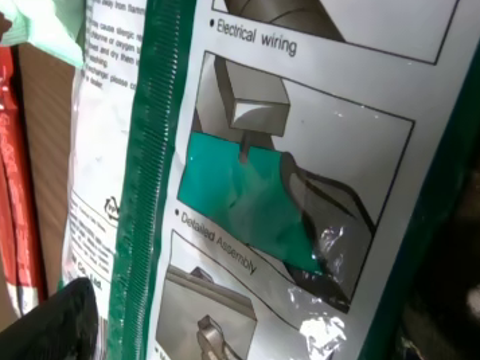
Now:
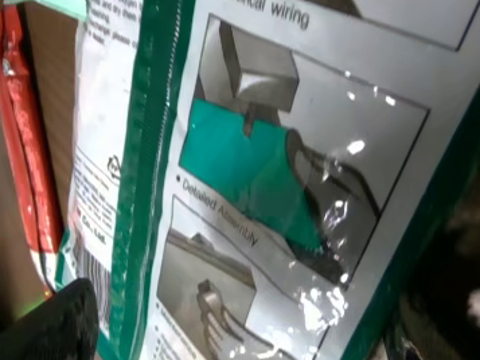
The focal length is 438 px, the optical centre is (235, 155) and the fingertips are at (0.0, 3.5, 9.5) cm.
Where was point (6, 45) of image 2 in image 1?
out of view
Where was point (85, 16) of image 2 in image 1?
[82, 64]
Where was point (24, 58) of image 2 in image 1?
[14, 93]
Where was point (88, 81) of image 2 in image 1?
[84, 125]
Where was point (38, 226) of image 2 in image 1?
[17, 259]
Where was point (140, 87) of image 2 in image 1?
[139, 126]
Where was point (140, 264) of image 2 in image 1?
[138, 307]
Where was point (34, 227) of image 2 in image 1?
[12, 260]
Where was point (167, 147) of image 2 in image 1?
[166, 181]
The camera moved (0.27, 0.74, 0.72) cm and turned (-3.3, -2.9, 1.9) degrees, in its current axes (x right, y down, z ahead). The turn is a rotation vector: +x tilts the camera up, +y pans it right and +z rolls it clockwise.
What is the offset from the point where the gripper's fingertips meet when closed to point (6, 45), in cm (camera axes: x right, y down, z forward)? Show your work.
In image 1: out of view, so can't triangulate
Depth by eye ≈ 20.5 cm
Right of the camera = (x − centre x) × depth ÷ focal length = (6 − 235) × 20.5 ÷ 438 = -10.7 cm
Down from the camera = (y − centre y) × depth ÷ focal length = (45 − 155) × 20.5 ÷ 438 = -5.1 cm
From the fingertips = (right, down, depth) − fingertips = (-10.7, -5.1, 20.5) − (0.0, 3.5, 9.5) = (-10.7, -8.6, 11.0) cm
Would closing now pinch that exact spot? no
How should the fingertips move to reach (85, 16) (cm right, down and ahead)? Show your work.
In image 1: (82, 64)
Lens distortion: small
Corrected for the turn = (82, 64) rotated by (3.3, 2.9, -1.9) degrees = (101, 44)
Shift in y = 44 − 16 = 28 px
Pixels from centre = 44 − 155 = -111 px
Depth = (focal length × move down − pixels from centre × move ahead) ÷ shift = (438 × 0.74 − (-111) × 0.72) ÷ 28 = (324.12 − (-79.92)) ÷ 28 = 404.04 ÷ 28 = 14.4 cm
Right of the camera = (x − centre x) × depth ÷ focal length = (85 − 235) × 14.4 ÷ 438 = -4.9 cm
Down from the camera = (y − centre y) × depth ÷ focal length = (16 − 155) × 14.4 ÷ 438 = -4.6 cm
From the fingertips = (right, down, depth) − fingertips = (-4.9, -4.6, 14.4) − (0.0, 3.5, 9.5) = (-4.9, -8.1, 4.9) cm
Would closing now pinch that exact spot? no
